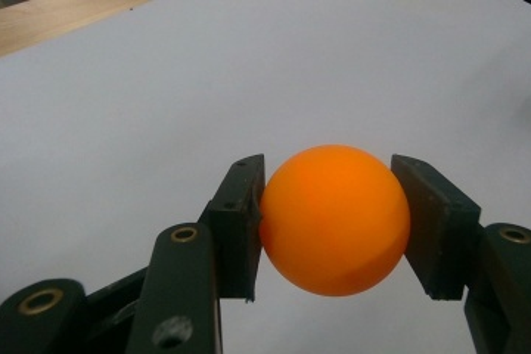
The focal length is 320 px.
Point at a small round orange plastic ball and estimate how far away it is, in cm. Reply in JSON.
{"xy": [335, 224], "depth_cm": 7.8}
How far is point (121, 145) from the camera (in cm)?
24.0
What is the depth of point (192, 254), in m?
0.066
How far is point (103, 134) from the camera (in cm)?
24.3
